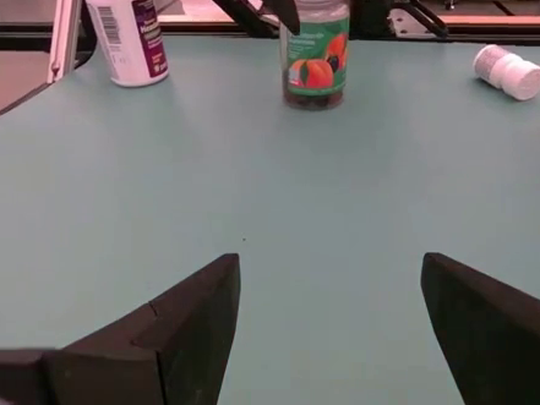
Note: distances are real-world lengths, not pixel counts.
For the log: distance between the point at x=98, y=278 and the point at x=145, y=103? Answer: 9.0 in
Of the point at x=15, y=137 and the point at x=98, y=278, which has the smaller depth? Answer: the point at x=98, y=278
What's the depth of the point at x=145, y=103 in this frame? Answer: 16.0 in
